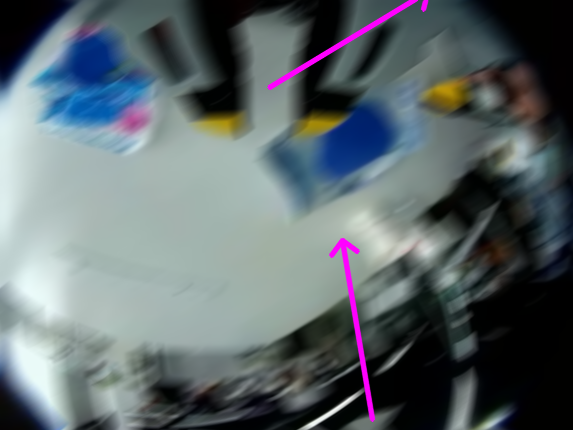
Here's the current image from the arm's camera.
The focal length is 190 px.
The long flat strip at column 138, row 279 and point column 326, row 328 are 4.08 metres apart.
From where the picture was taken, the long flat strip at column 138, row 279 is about 0.22 metres away.
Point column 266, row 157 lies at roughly 0.14 metres from the camera.
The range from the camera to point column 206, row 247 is 0.23 metres.
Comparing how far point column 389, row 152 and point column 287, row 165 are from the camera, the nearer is point column 287, row 165.
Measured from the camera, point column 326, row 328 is 3.44 metres away.
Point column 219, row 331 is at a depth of 0.46 metres.
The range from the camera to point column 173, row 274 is 0.24 metres.
